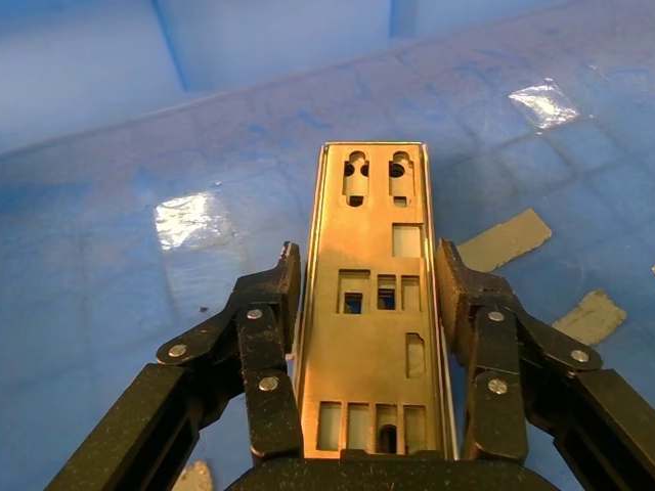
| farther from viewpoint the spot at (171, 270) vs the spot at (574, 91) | The spot at (574, 91). |
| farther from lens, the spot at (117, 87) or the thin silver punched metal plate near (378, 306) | The spot at (117, 87). |
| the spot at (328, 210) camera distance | 17.4 cm. |
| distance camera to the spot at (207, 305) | 17.0 cm. |
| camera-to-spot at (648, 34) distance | 24.1 cm. |
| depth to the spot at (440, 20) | 24.8 cm. |
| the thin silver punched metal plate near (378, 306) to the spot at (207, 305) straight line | 6.5 cm. |
